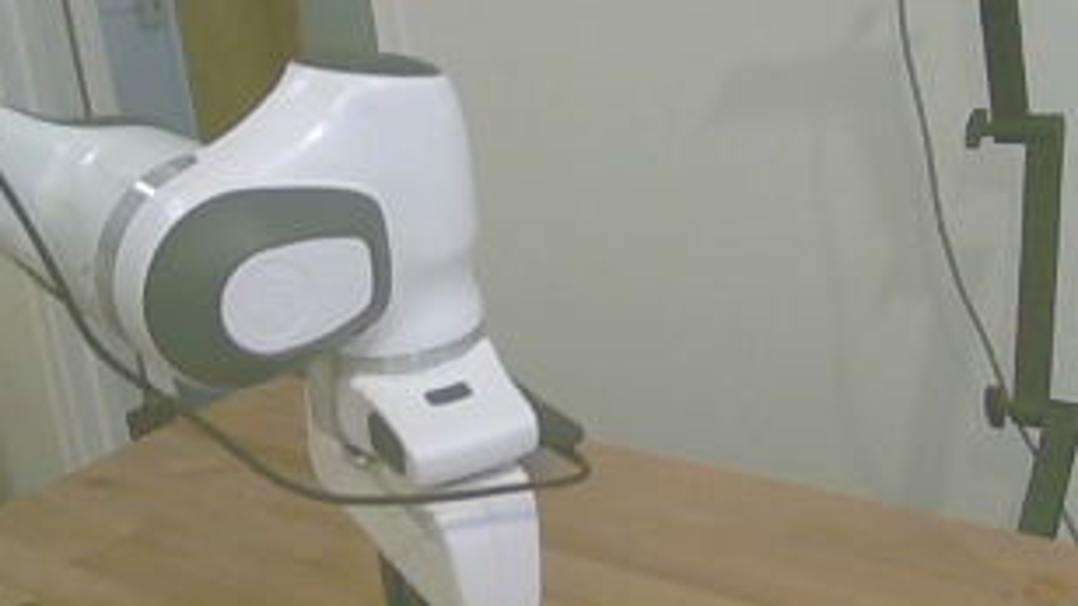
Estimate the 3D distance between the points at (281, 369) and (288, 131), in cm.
10.1
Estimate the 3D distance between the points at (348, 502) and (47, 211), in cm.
22.5
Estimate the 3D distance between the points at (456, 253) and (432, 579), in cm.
15.4
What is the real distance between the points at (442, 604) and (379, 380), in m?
0.109
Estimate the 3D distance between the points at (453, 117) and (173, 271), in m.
0.148
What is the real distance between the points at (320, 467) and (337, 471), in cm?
2.9
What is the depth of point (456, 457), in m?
0.604
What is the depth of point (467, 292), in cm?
65.1
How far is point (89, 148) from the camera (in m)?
0.636
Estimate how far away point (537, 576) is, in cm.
62.6
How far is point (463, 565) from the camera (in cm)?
60.6
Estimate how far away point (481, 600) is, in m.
0.613
